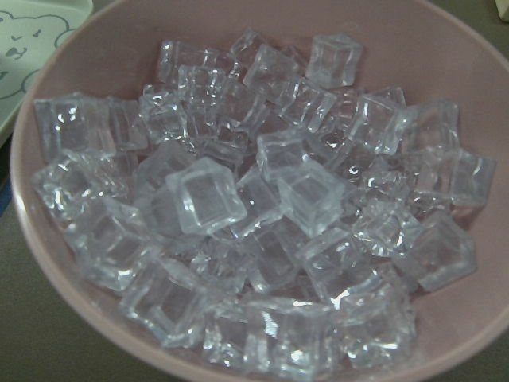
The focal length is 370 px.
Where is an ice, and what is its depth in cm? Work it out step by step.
Position in the image: (335, 57)
Opposite edges: (328, 88), (339, 34)
Size in the image = √((339 − 328)² + (88 − 34)²) = 55 px
True size ≈ 3.0 cm
Distance from the camera = focal length × true size / size in the image = 370 × 3.0 / 55 = 20.2 cm
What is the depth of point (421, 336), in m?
0.12
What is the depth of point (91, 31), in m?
0.17
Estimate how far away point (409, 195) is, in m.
0.17
